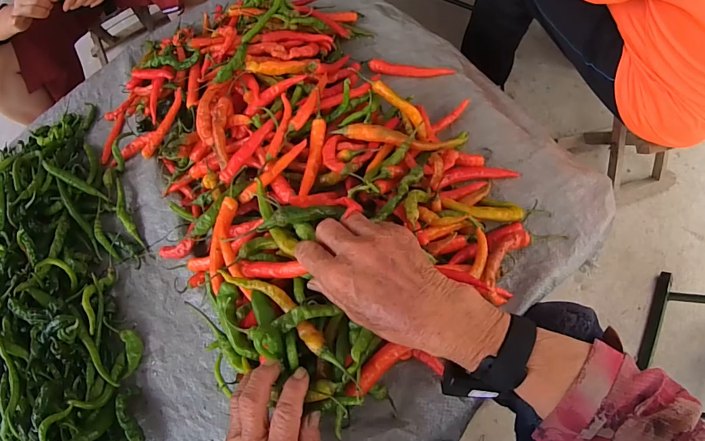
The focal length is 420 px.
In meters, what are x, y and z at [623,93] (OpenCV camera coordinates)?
(0.463, -0.223, 0.584)

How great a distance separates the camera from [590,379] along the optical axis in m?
0.257

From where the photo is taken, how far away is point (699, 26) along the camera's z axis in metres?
0.372

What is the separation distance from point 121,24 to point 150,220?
1.105 metres

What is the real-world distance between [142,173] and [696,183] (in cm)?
139.5

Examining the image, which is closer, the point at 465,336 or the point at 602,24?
the point at 465,336

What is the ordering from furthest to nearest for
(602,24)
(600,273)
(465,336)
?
(600,273), (602,24), (465,336)

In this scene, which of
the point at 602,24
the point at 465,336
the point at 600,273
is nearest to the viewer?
the point at 465,336

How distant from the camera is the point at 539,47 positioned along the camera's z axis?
1105 mm

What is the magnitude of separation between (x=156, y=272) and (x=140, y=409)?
161 millimetres

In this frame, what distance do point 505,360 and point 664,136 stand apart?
1.926ft

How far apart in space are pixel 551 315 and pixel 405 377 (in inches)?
5.91

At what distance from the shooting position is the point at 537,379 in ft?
0.882

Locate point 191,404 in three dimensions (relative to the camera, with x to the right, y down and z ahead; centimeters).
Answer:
(-17.8, 19.0, 38.4)

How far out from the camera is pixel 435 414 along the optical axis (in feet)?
1.155

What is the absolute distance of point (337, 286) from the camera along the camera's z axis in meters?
0.290

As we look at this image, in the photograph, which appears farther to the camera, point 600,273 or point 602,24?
point 600,273

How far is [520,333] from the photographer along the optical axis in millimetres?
277

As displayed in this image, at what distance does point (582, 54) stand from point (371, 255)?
593 millimetres

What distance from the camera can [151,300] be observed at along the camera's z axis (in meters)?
0.445

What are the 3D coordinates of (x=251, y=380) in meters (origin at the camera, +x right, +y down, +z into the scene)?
(-0.083, 0.122, 0.300)

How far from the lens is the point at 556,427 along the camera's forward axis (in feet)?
0.884
